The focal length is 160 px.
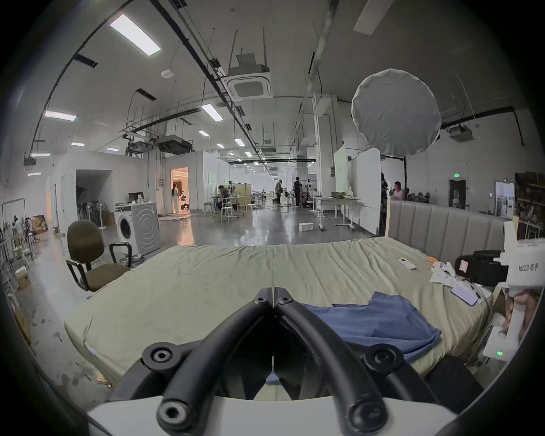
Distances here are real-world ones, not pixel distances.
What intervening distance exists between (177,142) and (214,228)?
4574 millimetres

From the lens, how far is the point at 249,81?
2.52 metres

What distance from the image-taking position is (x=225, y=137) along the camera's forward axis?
7.46m

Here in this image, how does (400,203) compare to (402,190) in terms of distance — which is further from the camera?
(402,190)

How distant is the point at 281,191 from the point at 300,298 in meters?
7.45

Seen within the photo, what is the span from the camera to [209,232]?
3.91m

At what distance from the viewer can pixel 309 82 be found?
371.8cm

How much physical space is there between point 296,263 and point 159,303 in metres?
0.75

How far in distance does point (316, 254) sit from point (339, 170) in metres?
4.06

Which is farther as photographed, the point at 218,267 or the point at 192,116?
the point at 192,116

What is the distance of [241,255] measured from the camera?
3.507 ft

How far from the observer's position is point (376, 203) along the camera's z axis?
2723mm

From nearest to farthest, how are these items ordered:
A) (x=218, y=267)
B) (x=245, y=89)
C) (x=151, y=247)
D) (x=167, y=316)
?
1. (x=167, y=316)
2. (x=218, y=267)
3. (x=151, y=247)
4. (x=245, y=89)

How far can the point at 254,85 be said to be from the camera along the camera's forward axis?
2672 millimetres

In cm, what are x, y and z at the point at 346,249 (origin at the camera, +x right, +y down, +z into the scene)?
(53.4, 22.7, 108.2)

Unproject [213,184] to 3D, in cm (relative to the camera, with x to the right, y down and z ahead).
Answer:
(-292.1, -171.1, 753.6)

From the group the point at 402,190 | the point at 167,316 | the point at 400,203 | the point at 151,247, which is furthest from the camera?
the point at 402,190

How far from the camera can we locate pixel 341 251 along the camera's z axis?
1063 millimetres

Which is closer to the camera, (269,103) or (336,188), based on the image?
(336,188)

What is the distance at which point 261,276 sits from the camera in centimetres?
78.8

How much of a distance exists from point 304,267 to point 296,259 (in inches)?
4.78

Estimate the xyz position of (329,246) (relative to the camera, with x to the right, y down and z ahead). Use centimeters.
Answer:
(43.5, 21.6, 118.1)

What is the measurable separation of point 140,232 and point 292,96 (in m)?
7.27
